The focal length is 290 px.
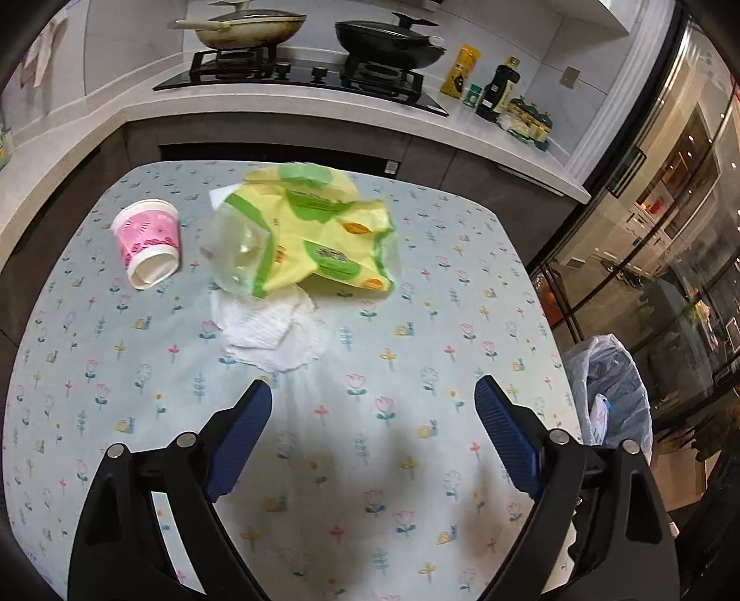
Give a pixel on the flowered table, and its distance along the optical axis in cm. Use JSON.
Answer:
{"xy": [416, 324], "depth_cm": 28.0}

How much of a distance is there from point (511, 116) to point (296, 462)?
3.471 ft

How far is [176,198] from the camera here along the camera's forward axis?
12.04 inches

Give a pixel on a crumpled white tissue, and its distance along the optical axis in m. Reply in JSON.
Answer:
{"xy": [273, 333], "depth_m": 0.214}

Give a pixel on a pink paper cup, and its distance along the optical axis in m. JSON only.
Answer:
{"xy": [147, 243], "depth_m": 0.204}

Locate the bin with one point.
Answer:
(611,393)

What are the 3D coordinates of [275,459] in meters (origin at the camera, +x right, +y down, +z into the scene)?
(-0.070, 0.117, 0.177)

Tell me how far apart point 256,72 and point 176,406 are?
2.516 feet

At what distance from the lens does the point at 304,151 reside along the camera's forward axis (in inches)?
22.08

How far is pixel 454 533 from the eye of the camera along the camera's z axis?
0.167 meters

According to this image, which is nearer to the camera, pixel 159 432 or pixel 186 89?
pixel 159 432

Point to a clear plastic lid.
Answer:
(236,254)

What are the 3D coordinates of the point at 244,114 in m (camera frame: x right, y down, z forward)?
(-0.263, -0.385, 0.456)

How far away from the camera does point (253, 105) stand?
434 mm

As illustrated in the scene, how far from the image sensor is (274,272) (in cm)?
18.6

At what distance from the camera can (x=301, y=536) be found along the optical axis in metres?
0.146

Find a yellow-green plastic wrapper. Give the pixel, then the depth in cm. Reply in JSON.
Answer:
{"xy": [319, 231], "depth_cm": 22.0}

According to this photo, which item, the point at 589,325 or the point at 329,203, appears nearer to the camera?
the point at 329,203

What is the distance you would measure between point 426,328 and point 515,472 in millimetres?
211

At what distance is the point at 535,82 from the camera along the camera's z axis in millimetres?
807

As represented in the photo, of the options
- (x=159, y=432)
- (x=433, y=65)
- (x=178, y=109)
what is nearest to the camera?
(x=159, y=432)

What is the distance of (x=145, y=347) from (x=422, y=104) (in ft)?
2.406

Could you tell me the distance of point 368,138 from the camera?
0.553 m
